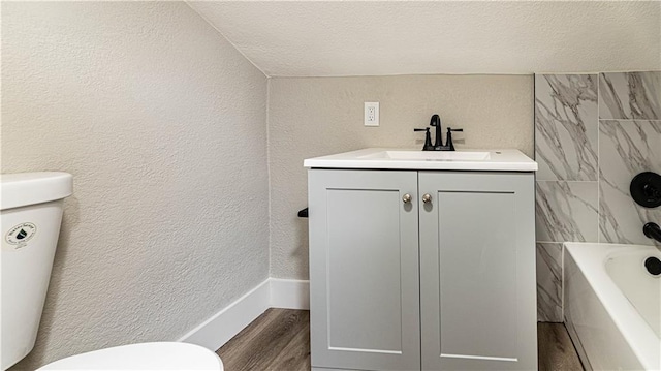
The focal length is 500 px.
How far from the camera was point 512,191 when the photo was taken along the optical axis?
1581mm

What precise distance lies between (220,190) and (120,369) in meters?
1.07

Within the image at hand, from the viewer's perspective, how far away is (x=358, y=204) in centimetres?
169

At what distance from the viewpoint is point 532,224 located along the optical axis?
1571 mm

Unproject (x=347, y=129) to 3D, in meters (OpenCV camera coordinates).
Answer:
(0.08, -0.26, 2.39)

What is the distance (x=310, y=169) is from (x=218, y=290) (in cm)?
69

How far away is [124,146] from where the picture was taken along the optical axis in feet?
4.93

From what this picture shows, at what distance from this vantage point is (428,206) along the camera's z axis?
163 centimetres

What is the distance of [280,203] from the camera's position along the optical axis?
98.3 inches

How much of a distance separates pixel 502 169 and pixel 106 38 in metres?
1.24

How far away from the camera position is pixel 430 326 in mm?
1655

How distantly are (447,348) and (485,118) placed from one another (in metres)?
1.08

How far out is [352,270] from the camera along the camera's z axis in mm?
1711

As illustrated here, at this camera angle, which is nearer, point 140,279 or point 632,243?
point 140,279

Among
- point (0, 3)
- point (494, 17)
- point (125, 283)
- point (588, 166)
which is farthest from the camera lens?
point (588, 166)

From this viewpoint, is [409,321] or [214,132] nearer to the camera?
[409,321]

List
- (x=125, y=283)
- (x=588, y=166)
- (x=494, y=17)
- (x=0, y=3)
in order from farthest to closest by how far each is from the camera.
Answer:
1. (x=588, y=166)
2. (x=494, y=17)
3. (x=125, y=283)
4. (x=0, y=3)

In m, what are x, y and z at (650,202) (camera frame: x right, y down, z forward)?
(1.33, 0.07, 2.10)

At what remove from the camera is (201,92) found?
189cm

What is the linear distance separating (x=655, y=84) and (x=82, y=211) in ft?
7.09

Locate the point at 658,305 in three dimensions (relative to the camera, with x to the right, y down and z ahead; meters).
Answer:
(1.23, 0.45, 1.89)

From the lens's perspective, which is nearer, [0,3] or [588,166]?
[0,3]

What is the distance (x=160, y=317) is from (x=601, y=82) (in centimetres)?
197
